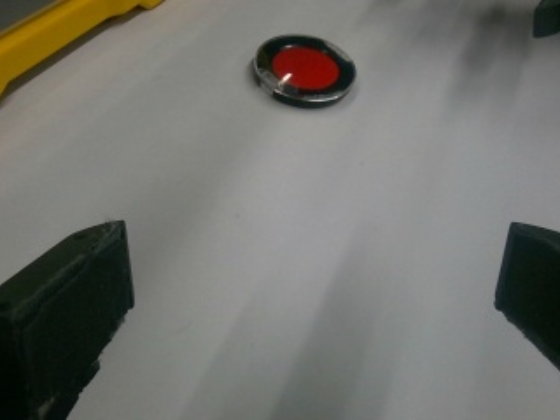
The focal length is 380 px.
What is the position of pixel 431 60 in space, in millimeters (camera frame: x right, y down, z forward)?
(107, -106, 267)

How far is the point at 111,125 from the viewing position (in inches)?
7.81

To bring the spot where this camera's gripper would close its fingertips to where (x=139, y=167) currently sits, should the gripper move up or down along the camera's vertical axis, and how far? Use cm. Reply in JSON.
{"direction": "up", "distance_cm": 2.8}

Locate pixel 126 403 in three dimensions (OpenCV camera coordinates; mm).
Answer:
(-53, 67, 130)

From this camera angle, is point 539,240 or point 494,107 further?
point 494,107

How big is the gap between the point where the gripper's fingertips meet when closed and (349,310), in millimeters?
60

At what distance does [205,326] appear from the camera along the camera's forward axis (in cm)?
14.8

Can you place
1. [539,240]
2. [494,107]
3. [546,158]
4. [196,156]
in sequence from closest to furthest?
[539,240] < [196,156] < [546,158] < [494,107]

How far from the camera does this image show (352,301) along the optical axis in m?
0.161

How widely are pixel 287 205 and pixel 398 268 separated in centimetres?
5.9

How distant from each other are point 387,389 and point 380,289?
0.040 metres

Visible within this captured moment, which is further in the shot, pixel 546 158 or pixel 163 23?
pixel 163 23

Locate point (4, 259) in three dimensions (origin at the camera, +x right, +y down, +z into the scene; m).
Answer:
(-0.111, 0.020, 0.152)

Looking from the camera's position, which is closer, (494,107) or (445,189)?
(445,189)

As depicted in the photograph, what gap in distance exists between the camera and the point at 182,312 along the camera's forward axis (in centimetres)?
15.0

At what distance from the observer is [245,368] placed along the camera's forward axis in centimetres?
14.1

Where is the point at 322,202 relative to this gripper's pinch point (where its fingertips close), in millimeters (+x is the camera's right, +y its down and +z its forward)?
(11, -11, 74)

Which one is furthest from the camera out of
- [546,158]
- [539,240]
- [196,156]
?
[546,158]

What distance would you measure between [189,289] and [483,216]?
0.150m

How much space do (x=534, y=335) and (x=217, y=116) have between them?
0.178m

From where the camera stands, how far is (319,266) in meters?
0.168

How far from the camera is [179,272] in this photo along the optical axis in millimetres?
159

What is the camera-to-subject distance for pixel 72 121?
197 millimetres

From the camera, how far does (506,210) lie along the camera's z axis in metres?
0.199

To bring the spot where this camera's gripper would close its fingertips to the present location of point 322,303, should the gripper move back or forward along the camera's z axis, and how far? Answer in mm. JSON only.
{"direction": "forward", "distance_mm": 45}

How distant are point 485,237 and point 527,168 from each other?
0.207 ft

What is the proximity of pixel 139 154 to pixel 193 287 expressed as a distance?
7.7cm
